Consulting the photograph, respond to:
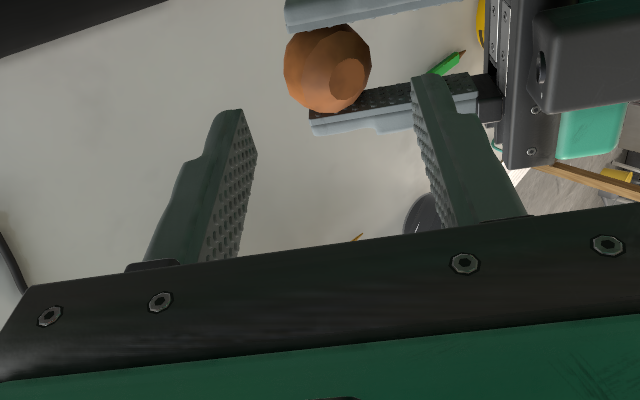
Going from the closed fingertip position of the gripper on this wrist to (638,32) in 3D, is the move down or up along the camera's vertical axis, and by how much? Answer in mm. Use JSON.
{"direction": "up", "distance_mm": 24}

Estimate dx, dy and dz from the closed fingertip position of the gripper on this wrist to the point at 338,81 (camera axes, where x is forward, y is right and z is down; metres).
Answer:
(0.026, 0.004, -0.019)

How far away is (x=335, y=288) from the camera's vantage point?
0.073 metres

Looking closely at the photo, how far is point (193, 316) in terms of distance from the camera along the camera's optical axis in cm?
7.4

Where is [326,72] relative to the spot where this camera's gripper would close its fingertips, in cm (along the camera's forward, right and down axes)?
(2.2, -0.1, -2.2)

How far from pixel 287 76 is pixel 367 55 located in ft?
0.115

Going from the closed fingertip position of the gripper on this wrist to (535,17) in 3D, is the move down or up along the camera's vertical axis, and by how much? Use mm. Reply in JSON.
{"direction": "up", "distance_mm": 35}

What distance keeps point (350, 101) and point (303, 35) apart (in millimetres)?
34

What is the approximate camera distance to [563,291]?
0.064 m

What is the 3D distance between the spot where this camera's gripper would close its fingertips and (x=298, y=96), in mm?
39

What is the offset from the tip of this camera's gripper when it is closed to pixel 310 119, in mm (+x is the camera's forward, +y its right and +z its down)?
(46, -8, -7)

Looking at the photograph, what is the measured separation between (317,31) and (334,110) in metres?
0.034

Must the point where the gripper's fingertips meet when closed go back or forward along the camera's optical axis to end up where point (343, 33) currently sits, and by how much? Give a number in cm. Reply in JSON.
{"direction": "forward", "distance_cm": 2.3}

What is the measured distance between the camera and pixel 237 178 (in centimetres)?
14.1

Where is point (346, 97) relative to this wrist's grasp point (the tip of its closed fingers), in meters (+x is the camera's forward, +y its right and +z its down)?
(0.033, 0.008, -0.014)

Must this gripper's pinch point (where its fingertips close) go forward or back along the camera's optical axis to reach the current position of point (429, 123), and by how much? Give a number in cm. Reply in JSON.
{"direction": "back", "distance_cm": 3.4}

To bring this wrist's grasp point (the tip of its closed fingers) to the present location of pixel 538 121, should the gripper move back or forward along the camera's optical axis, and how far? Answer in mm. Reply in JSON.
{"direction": "forward", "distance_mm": 30}

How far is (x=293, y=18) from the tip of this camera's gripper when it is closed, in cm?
4.7

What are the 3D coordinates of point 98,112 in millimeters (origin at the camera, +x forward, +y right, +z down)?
(285, -136, -54)

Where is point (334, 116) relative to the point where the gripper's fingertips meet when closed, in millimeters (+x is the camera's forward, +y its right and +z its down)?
(45, 3, -8)
